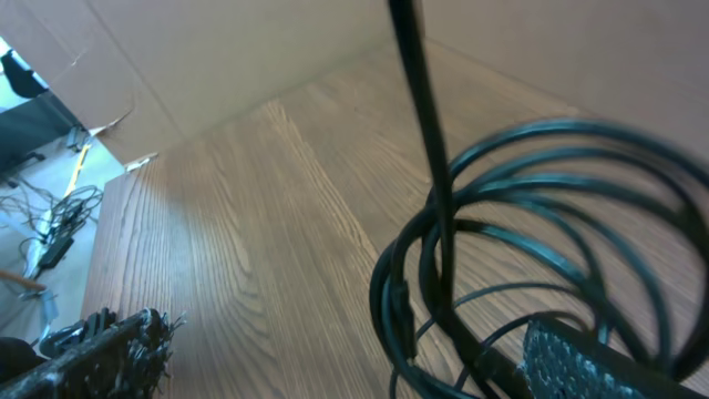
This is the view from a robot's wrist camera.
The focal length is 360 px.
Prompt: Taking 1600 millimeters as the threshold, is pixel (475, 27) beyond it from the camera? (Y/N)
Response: N

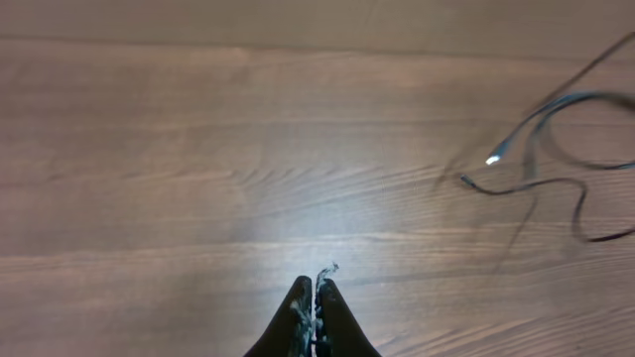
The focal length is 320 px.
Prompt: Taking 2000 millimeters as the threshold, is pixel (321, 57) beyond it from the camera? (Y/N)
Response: N

